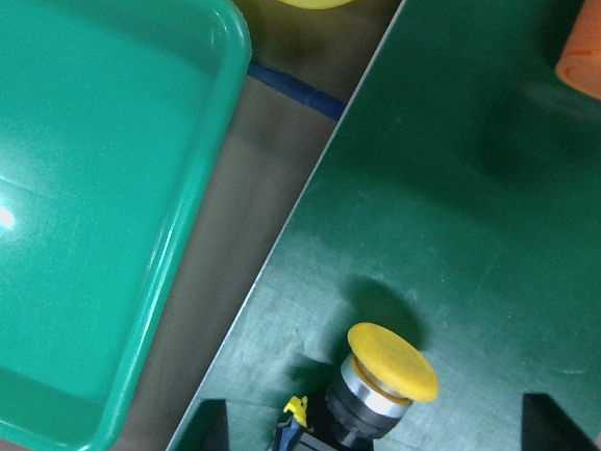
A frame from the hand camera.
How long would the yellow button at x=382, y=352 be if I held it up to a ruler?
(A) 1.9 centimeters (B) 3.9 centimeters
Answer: B
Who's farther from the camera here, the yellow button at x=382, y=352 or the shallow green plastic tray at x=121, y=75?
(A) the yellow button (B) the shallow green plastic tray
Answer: B
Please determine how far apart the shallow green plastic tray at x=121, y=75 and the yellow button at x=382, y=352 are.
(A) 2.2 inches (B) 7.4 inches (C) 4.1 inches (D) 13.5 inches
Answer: B
